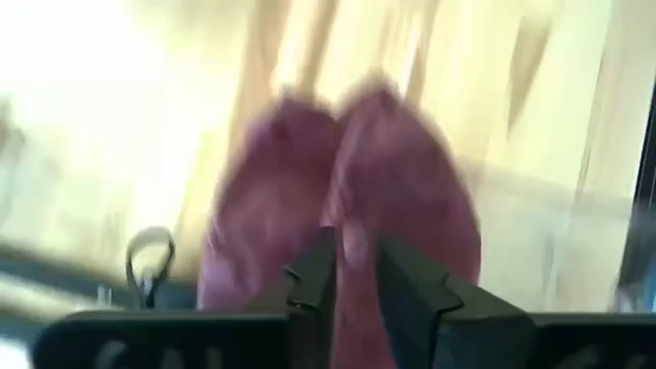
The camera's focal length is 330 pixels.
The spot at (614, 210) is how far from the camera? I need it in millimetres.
about 317 millimetres
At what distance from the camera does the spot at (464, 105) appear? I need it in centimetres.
about 33.0 centimetres
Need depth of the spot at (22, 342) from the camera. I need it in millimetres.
about 324 millimetres
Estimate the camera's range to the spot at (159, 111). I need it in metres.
about 0.347 metres
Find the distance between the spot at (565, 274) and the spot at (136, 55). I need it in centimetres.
about 48.9 centimetres
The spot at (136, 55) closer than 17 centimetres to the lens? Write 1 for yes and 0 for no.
0
